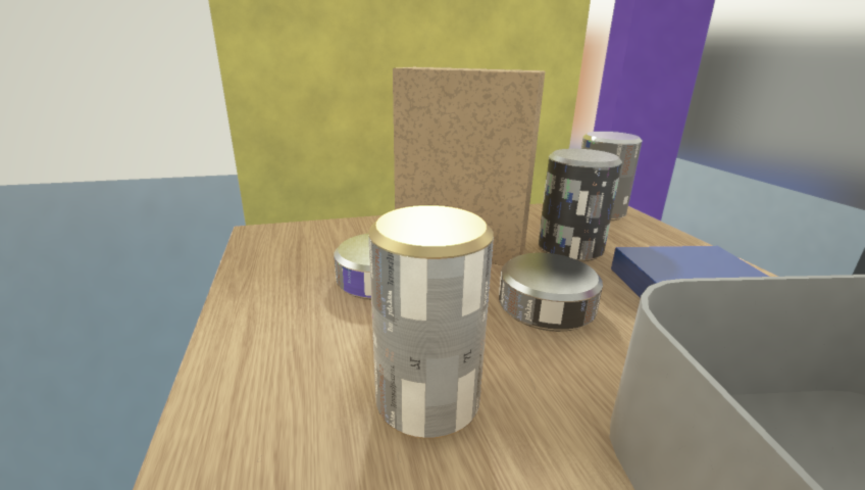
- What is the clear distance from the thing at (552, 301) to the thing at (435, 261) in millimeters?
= 82
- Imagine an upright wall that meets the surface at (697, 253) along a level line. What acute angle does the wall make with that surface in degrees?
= 90
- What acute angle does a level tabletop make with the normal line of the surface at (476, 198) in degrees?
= 0
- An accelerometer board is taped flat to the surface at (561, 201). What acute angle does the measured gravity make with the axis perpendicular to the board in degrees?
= 90
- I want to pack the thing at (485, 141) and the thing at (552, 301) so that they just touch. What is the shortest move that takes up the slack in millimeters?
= 34
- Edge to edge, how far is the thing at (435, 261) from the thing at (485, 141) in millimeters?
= 180
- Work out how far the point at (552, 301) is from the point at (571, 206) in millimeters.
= 148
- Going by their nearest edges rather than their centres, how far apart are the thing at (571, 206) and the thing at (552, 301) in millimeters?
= 59
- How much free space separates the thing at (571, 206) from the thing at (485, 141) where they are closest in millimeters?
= 15
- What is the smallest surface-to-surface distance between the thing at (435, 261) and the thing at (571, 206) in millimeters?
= 223
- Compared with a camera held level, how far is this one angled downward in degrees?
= 24
